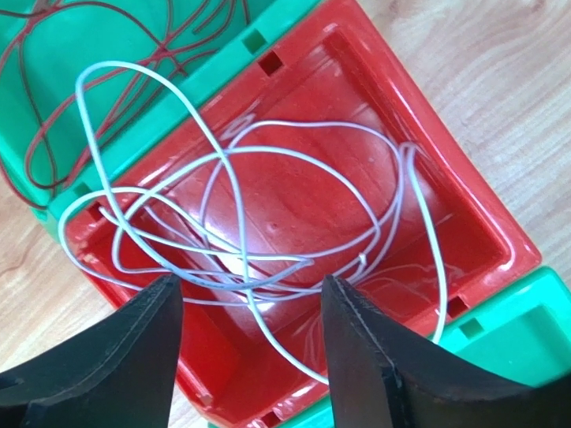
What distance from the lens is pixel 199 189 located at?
0.889 ft

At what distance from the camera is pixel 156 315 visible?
0.11m

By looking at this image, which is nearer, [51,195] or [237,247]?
[51,195]

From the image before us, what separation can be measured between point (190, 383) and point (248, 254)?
0.07m

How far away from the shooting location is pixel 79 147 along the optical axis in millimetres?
273

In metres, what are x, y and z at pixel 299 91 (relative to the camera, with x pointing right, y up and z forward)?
(0.006, 0.061, 0.256)

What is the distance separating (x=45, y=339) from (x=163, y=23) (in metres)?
0.20

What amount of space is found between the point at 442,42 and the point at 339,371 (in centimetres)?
18.8

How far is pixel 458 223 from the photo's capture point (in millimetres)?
250

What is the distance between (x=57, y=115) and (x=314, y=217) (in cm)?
14.3

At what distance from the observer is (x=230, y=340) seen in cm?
28.7

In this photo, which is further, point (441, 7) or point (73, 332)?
point (73, 332)

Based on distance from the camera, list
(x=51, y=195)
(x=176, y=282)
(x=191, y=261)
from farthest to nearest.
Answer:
(x=191, y=261)
(x=51, y=195)
(x=176, y=282)

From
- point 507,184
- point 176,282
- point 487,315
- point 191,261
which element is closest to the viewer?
point 176,282

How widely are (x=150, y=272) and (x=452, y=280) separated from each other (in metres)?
0.15

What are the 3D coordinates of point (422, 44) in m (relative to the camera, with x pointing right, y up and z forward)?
(0.065, 0.080, 0.248)

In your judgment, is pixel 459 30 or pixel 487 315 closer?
pixel 487 315

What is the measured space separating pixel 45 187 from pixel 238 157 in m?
0.10

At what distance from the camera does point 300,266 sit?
0.892ft

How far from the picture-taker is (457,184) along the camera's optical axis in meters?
0.18

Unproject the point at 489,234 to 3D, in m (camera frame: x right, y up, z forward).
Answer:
(0.072, -0.007, 0.185)

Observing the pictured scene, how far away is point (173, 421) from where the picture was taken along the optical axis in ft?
1.01

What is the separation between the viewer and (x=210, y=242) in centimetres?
27.6
